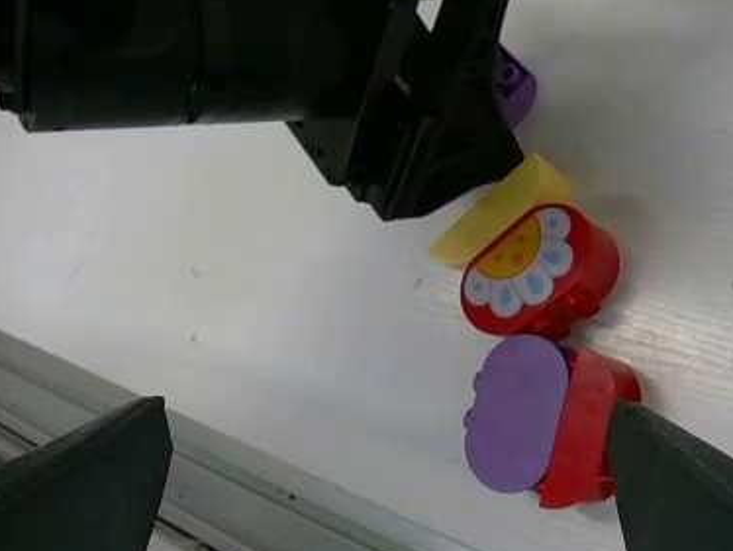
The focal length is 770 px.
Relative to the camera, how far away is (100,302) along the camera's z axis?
1.752ft

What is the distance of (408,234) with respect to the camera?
387 millimetres

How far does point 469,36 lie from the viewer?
26.0cm

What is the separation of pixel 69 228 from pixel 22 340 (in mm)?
92

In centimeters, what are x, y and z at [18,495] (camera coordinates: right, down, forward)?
(-4.3, 2.7, 9.7)

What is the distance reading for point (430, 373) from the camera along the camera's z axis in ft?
1.19

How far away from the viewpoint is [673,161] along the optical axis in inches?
12.29

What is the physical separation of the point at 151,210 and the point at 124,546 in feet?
1.36

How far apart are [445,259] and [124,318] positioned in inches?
10.49

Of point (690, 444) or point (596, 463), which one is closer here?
point (690, 444)

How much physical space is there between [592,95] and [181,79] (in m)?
0.19

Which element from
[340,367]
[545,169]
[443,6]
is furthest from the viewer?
[340,367]

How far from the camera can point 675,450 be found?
11.0cm

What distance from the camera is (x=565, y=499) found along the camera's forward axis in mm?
279

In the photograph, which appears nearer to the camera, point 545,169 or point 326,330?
point 545,169

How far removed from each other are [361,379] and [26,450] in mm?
303

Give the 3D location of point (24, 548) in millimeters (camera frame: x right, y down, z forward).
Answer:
(-43, 34, 97)

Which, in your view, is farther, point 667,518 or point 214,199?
point 214,199

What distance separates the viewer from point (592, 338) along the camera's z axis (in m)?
0.32

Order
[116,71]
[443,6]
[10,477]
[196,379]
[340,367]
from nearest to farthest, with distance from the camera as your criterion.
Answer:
[10,477], [116,71], [443,6], [340,367], [196,379]

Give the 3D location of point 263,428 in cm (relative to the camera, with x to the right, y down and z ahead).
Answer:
(-5.6, 8.4, 42.1)

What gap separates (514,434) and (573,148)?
0.433ft

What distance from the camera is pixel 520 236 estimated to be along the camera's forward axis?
0.31m
